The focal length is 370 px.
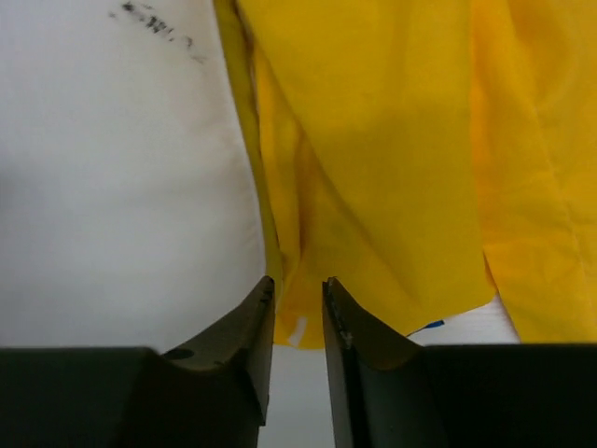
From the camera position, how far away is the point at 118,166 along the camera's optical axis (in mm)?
197

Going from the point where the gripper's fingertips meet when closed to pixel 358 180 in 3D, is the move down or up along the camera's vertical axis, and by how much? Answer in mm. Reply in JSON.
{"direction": "up", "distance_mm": 44}

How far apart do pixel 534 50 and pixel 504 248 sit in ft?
0.32

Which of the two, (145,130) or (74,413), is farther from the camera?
(145,130)

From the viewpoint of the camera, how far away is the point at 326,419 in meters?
0.28

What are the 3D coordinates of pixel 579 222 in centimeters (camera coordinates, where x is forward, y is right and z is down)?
(18.0, 13.7, -0.2)

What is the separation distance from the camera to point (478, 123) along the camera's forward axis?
172 mm

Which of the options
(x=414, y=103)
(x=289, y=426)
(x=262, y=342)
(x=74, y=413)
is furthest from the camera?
(x=289, y=426)

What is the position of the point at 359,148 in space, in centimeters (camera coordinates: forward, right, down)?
(16.0, 2.5, -3.4)

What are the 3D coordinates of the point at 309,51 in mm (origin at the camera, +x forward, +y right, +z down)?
(150, 3, -72)

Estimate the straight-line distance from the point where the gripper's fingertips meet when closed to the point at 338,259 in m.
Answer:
0.05

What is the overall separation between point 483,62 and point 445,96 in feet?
0.09

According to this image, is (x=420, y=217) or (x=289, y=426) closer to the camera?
(x=420, y=217)

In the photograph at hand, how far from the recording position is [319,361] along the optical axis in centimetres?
26.6

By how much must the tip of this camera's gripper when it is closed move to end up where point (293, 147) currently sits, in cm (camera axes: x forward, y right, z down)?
(2.7, -0.3, -6.1)

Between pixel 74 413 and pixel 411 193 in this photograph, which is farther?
pixel 411 193

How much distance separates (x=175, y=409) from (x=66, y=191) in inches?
8.17

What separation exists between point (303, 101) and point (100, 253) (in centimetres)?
15.1

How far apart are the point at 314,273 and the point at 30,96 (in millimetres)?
183

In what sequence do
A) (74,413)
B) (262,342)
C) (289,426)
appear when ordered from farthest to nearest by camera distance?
1. (289,426)
2. (262,342)
3. (74,413)

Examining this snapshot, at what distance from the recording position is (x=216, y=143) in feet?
0.61

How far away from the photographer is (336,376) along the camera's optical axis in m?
0.10

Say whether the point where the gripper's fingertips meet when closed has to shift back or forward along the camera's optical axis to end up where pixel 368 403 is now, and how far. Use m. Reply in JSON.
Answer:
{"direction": "back", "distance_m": 0.094}

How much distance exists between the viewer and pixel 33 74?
0.640ft

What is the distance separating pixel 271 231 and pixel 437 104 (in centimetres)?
10.0

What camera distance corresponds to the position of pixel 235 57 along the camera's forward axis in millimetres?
171

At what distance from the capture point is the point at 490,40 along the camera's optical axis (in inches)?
6.17
